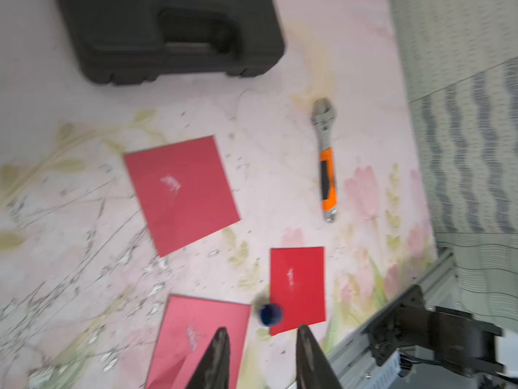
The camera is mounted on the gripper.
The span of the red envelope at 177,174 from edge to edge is 105mm.
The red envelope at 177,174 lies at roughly 288mm from the camera.
